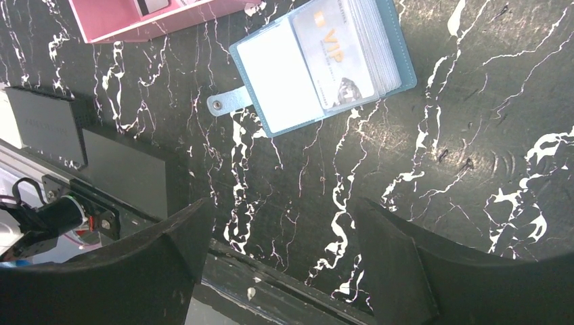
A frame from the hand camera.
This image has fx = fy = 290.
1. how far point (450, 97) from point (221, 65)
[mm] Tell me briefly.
Between point (450, 97) and point (221, 65), the distance is 233 millimeters.
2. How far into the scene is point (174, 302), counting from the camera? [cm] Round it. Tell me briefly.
The range from the camera to point (174, 302) is 10 centimeters.
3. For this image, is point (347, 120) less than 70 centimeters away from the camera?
Yes
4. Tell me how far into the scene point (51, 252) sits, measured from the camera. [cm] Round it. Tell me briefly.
Point (51, 252) appears at a camera distance of 68 centimeters.
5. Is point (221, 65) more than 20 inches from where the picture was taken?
No
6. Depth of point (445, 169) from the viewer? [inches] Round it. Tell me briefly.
The z-distance from the camera to point (445, 169) is 11 inches.
